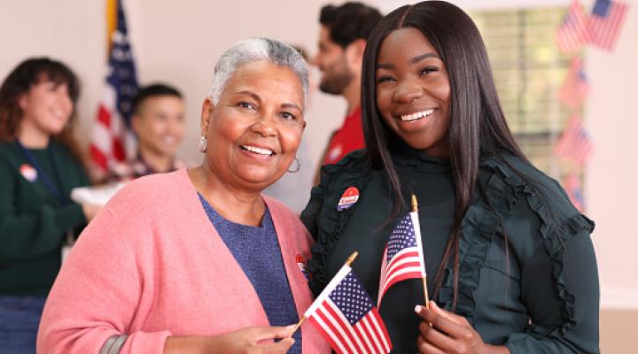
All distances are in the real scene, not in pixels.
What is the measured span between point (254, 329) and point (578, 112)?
453 centimetres

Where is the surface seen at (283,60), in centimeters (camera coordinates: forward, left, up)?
(175, 8, 25)

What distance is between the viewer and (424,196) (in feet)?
5.83

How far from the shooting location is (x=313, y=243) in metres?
1.95

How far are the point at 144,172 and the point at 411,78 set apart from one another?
295cm

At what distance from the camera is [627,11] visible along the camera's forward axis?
17.3 feet

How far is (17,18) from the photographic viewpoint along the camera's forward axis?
3.97 metres

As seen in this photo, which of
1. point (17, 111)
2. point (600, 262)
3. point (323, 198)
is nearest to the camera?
point (323, 198)

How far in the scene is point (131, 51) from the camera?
488cm

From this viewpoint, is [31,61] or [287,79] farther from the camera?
[31,61]

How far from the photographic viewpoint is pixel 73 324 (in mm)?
1521

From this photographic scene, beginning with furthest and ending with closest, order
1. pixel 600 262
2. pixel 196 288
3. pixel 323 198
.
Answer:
1. pixel 600 262
2. pixel 323 198
3. pixel 196 288

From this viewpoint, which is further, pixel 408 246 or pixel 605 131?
pixel 605 131

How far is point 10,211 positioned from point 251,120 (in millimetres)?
1766

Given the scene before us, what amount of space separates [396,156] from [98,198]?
1.83 meters

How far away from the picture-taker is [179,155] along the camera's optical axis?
5551 mm

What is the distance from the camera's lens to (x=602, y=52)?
17.5ft

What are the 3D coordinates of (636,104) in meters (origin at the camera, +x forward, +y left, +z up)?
(5.28, -2.08, 0.47)

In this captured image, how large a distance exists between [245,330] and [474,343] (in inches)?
17.2

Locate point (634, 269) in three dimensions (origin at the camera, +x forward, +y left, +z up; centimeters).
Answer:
(527, -206, -60)

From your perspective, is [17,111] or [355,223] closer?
[355,223]

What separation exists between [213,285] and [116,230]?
222mm

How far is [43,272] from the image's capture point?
128 inches
